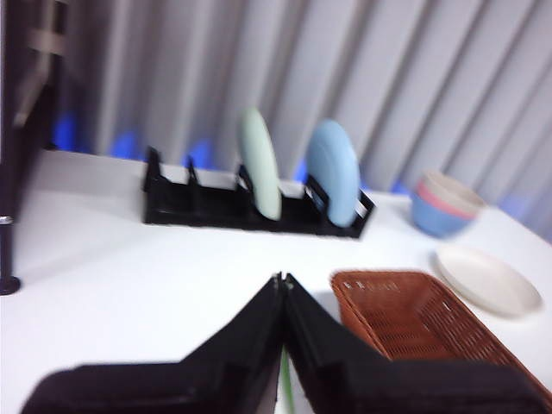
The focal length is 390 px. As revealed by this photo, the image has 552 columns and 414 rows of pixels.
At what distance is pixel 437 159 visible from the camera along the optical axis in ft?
3.43

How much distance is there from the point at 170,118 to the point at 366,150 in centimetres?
49.8

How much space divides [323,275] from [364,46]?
0.51 meters

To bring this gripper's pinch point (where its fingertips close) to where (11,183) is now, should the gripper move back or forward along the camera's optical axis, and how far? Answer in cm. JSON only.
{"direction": "forward", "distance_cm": 22.5}

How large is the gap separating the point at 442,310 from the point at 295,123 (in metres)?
0.50

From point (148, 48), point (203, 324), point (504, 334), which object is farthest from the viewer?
point (148, 48)

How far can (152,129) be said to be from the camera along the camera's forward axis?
2.510 feet

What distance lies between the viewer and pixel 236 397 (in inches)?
2.55

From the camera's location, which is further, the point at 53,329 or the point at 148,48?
the point at 148,48

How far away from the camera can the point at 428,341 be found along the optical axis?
518 millimetres

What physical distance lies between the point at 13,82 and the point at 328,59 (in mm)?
597

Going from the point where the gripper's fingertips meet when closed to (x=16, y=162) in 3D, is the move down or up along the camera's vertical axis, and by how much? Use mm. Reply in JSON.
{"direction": "up", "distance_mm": 68}

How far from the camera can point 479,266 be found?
80.8 cm

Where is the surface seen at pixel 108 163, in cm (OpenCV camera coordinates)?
(-31.3, -7.9, 70.6)

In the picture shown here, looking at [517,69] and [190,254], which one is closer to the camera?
[190,254]

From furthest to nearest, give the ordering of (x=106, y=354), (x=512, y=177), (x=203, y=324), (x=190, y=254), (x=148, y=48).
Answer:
(x=512, y=177) → (x=148, y=48) → (x=190, y=254) → (x=203, y=324) → (x=106, y=354)

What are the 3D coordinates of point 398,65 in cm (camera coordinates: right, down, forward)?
(25.8, -31.7, 87.4)

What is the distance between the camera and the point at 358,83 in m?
0.87

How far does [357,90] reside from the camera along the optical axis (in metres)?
0.88

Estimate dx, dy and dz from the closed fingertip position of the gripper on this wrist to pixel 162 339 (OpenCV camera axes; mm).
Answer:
(-129, 115, 291)

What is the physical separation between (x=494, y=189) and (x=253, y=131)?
877 mm

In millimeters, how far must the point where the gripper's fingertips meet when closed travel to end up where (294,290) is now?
18

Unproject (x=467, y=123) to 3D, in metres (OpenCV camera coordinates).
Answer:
(0.474, -0.215, 1.008)

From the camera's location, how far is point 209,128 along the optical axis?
815 millimetres

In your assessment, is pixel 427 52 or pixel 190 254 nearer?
pixel 190 254

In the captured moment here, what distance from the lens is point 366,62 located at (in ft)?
2.79

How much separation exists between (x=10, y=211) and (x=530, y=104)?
1.14m
